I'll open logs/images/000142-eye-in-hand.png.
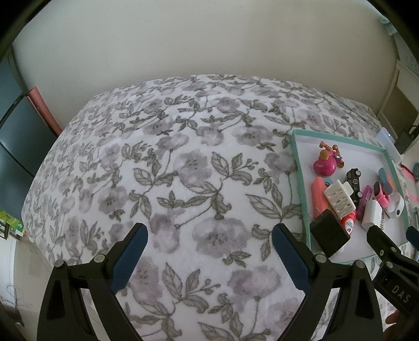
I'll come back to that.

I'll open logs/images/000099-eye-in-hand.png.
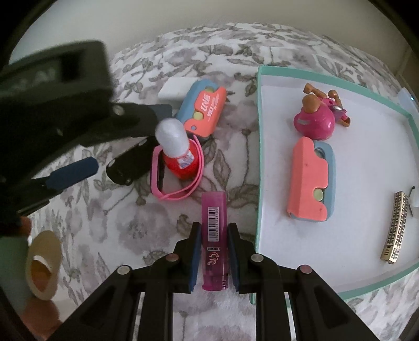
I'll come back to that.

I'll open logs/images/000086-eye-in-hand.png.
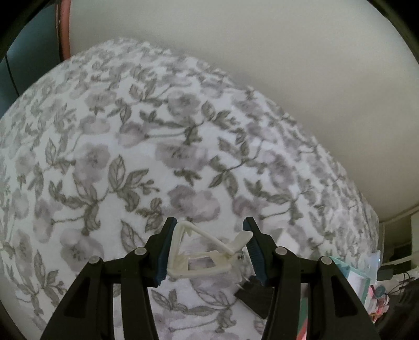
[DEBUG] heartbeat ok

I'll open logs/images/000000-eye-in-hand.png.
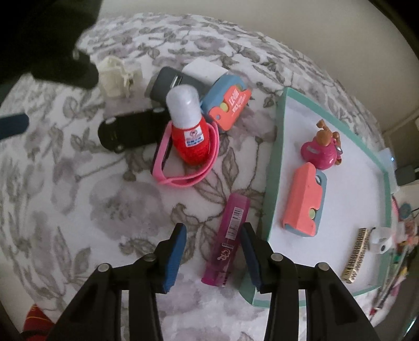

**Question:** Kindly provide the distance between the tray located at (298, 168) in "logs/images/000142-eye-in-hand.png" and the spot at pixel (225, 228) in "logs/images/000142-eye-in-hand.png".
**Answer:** Approx. 14.7 centimeters

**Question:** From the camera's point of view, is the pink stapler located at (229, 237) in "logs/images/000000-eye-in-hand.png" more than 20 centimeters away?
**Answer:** No

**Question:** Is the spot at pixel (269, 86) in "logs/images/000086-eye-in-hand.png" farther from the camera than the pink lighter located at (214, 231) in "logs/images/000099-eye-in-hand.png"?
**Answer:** Yes

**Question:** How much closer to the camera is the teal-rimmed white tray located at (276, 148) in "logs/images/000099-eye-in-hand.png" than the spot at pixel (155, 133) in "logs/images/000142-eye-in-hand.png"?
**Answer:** 19.3 centimeters

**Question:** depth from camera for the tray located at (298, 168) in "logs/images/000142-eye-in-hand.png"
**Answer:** Approx. 22.5 centimeters

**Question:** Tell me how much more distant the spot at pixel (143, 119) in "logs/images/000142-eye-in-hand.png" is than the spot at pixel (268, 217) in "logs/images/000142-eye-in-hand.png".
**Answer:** Approx. 16.1 centimeters

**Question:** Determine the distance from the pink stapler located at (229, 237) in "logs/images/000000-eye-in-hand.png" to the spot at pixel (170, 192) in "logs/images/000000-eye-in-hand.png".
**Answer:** Approx. 6.3 centimeters

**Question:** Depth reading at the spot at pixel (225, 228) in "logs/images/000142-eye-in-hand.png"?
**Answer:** Approx. 21.9 centimeters

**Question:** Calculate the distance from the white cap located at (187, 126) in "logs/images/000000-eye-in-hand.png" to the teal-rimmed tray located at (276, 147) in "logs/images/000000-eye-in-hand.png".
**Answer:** Approx. 9.3 centimeters

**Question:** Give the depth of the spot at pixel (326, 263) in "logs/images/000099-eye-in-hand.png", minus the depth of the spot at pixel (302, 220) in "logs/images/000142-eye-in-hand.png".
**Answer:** -9.9 centimeters

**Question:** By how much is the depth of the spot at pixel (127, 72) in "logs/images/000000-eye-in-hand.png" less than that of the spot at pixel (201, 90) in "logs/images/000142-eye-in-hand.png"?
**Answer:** 29.0 centimeters

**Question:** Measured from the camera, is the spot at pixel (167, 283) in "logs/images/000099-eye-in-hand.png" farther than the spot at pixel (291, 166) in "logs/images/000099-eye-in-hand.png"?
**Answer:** No

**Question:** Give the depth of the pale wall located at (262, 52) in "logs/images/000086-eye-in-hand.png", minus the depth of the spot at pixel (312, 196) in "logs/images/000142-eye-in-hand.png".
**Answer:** 8.0 centimeters

